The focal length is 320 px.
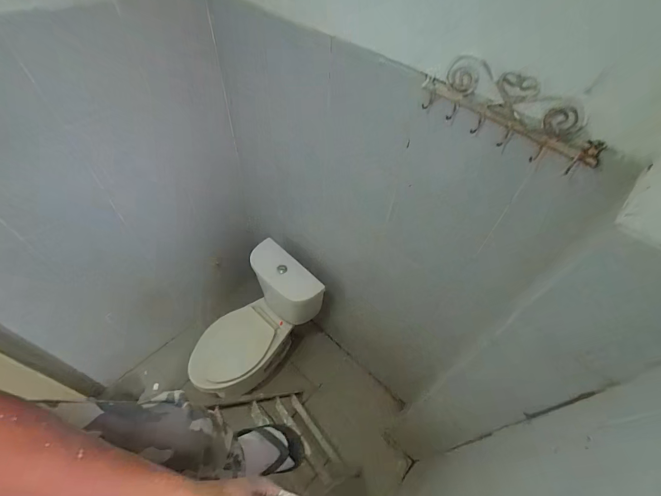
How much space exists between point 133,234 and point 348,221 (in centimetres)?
80.6

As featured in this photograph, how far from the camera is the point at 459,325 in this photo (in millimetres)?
1572

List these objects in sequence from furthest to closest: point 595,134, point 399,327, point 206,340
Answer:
1. point 399,327
2. point 206,340
3. point 595,134

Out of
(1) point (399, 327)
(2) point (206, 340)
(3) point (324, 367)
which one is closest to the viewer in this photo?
(2) point (206, 340)

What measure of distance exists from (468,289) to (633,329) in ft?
3.075

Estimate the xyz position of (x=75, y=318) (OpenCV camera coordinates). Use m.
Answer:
(-1.034, 0.286, 1.306)

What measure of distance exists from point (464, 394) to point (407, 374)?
0.298 meters

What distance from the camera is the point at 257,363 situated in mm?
1635

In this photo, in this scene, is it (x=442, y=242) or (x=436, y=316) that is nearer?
(x=442, y=242)

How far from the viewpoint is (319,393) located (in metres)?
1.984

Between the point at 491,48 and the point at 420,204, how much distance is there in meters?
0.514

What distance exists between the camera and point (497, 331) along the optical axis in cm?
147.8

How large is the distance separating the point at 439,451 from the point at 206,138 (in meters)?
1.803

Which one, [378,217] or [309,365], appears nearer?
[378,217]

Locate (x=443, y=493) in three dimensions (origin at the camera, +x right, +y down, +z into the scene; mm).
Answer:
(523, 1141, 1494)

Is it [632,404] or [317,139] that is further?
[317,139]

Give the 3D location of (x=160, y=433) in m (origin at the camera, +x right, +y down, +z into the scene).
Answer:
(-0.207, 0.226, 0.392)

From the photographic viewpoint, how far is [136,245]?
120.4cm

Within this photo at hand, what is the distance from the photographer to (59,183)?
100.9cm

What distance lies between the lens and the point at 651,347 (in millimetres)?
516

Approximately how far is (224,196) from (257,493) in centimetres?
131.3

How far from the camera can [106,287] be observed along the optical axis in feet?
4.330

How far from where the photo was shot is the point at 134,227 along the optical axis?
1160 millimetres
